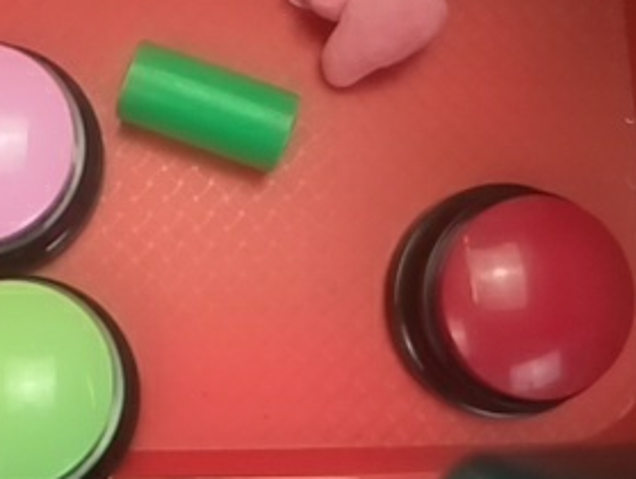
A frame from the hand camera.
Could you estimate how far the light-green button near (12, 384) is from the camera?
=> It's roughly 0.226 m from the lens.
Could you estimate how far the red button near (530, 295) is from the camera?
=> It's roughly 0.262 m from the lens.
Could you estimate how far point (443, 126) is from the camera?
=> It's roughly 0.308 m from the lens.
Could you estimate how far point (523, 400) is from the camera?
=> It's roughly 0.267 m from the lens.
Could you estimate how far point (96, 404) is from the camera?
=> It's roughly 0.232 m from the lens.
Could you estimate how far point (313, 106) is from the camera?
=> It's roughly 0.298 m from the lens.
